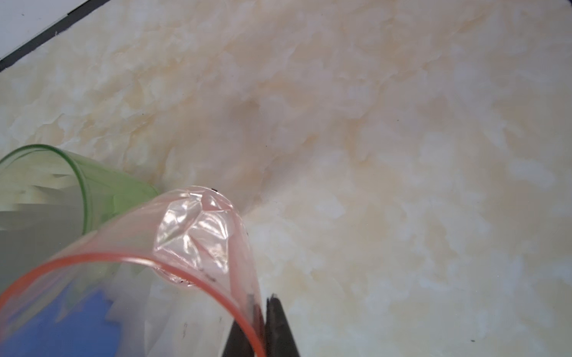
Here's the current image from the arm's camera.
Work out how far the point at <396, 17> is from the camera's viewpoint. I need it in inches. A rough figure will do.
Roughly 8 inches
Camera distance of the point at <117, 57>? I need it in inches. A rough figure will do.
Roughly 9 inches
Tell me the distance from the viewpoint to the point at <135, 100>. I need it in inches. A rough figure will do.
Roughly 9 inches
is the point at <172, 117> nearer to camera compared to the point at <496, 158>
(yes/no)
No
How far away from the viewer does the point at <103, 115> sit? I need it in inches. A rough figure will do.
Roughly 9 inches
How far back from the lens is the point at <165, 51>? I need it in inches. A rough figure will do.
Roughly 9 inches
